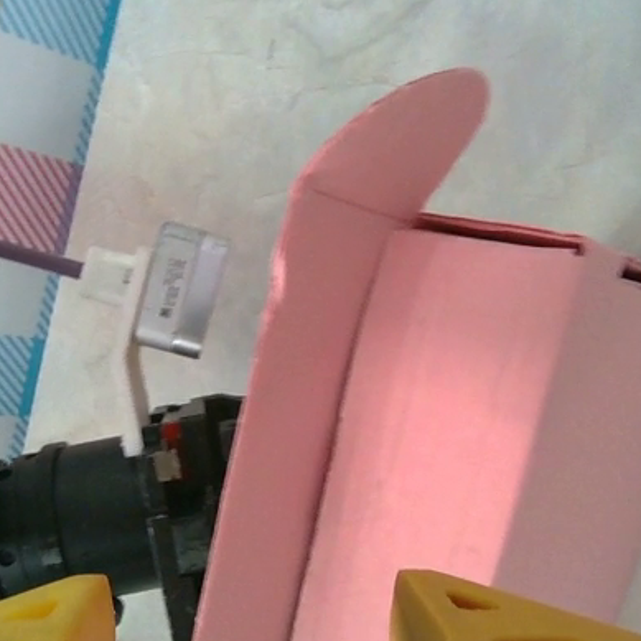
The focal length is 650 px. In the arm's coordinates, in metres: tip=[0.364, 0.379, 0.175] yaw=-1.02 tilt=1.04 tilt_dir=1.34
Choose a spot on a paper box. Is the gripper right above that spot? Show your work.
Paper box: at (493, 445)
Going straight down, the gripper lands at: (538, 562)
Error right in the picture ≈ 0.007 m (measured in the arm's xy plane; from this camera angle, the point appears left of the landing spot)
Error up in the picture ≈ 0.025 m
Picture right, in the arm's axes = (cos(yaw), sin(yaw)) = (cos(-1.02), sin(-1.02)) = (0.523, -0.852)
Picture up, in the arm's axes = (-sin(yaw), cos(yaw)) = (0.852, 0.523)
Move = error right × picture right + error up × picture up = 0.007 × (0.523, -0.852) + 0.025 × (0.852, 0.523) = (0.025, 0.007) m
New position = tip + move = (0.364, 0.379) + (0.025, 0.007) = (0.389, 0.386) m
Distance to move = √(0.025² + 0.007²) = 0.026 m
Lined up (within 0.02 m)? 0.026 ≥ 0.02, so no
